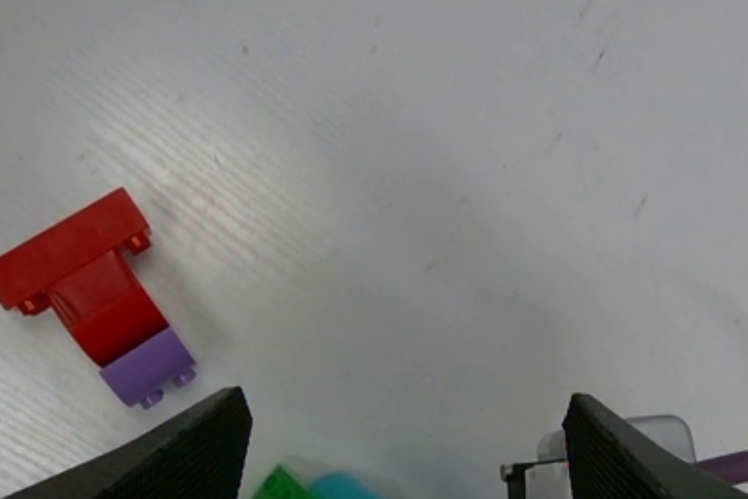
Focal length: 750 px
Estimate the true distance between the purple brick near column 147, row 362 and the red brick near column 71, row 263. I need it in millimetres. Leave out the unit.
51
Give me the width of the purple brick near column 147, row 362, please. I need it in millimetres. Leave out the unit.
31
